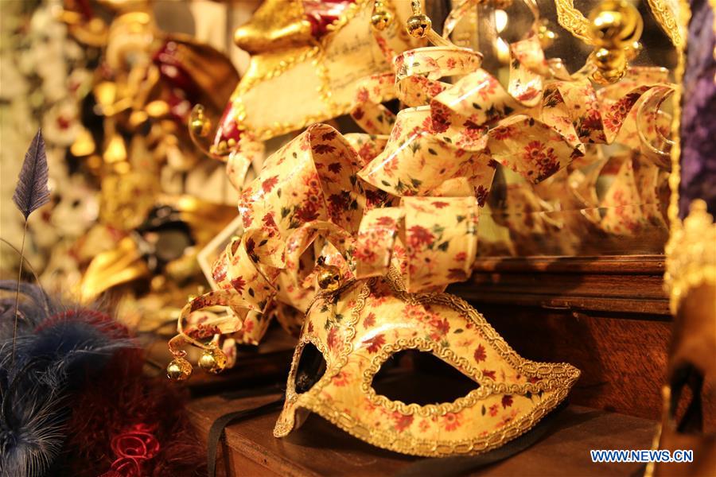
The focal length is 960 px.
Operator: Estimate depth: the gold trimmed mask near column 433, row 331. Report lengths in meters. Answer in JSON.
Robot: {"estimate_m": 0.549}
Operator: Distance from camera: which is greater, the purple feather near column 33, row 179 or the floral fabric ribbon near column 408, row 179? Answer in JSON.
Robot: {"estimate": "purple feather"}
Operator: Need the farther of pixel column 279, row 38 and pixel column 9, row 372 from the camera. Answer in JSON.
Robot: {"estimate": "pixel column 279, row 38"}
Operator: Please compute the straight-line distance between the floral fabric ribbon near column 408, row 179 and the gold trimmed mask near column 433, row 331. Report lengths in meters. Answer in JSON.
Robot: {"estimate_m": 0.089}
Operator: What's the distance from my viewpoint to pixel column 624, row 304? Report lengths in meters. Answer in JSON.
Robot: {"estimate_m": 0.584}
